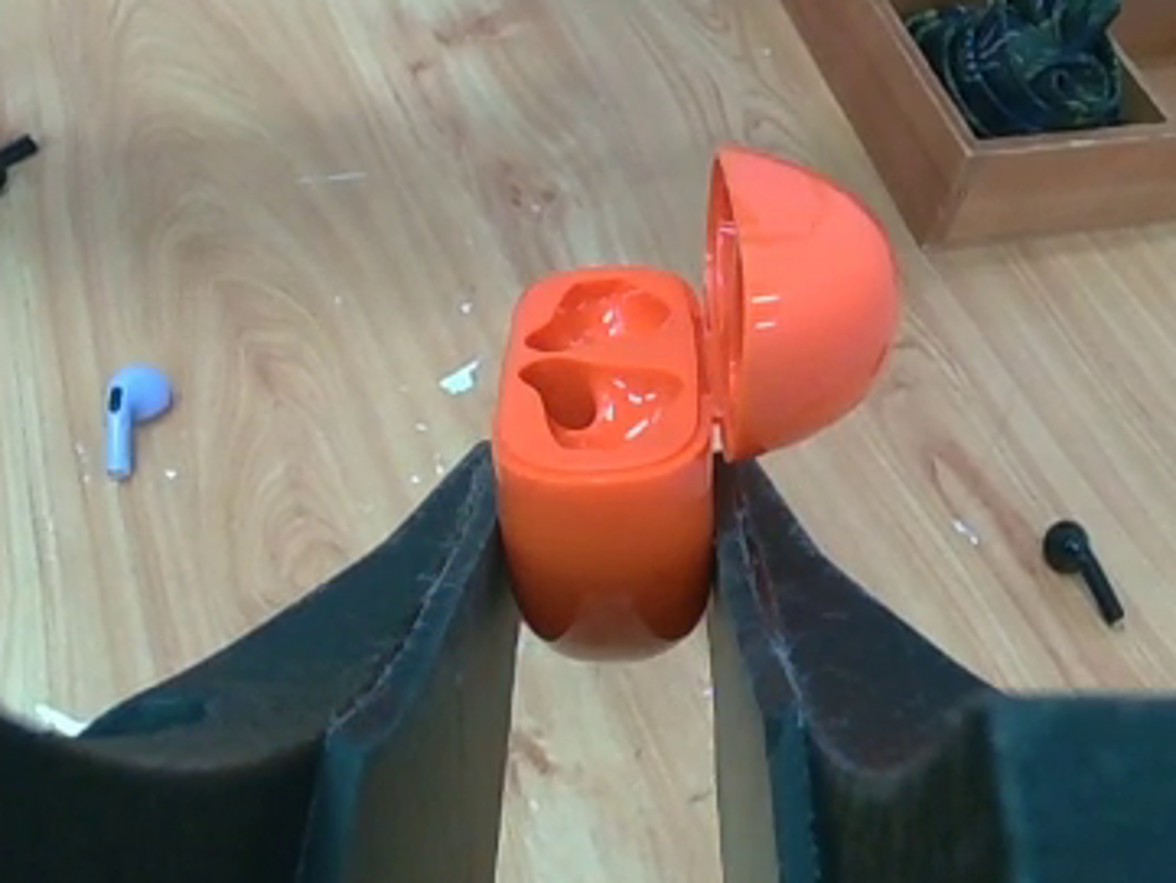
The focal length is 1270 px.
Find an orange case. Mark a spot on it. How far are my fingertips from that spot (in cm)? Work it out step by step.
Where the fingertips would meet: pixel (616, 481), depth ≈ 14.9 cm
Orange case: pixel (627, 379), depth ≈ 12.3 cm
Forward = object depth - fingertip depth = 12.3 - 14.9 = -2.6 cm
Right of the fingertips ≈ 0.2 cm
Down from the fingertips ≈ -1.3 cm
Straight-line distance = √(forward² + right² + down²) = √((-2.6)² + 0.2² + (-1.3)²) = 2.9 cm
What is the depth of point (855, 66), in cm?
48.4
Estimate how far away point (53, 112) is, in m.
0.426
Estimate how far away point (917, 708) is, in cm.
7.6
